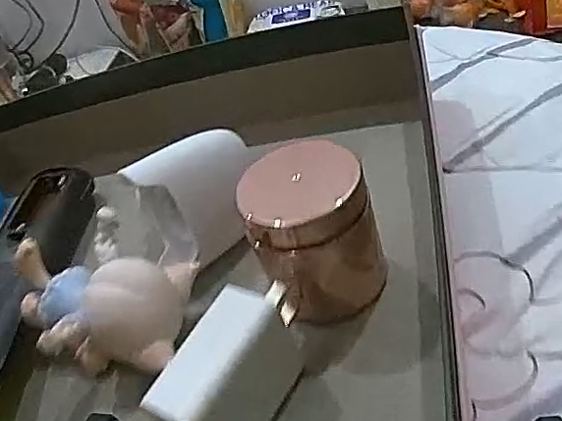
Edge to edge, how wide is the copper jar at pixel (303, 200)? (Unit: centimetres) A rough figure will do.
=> The estimated width of the copper jar at pixel (303, 200) is 4 centimetres.
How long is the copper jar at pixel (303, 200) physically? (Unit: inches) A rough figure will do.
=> The length of the copper jar at pixel (303, 200) is about 3 inches.
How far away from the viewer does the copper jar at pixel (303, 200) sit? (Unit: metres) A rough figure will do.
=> The z-distance from the camera to the copper jar at pixel (303, 200) is 0.20 metres.
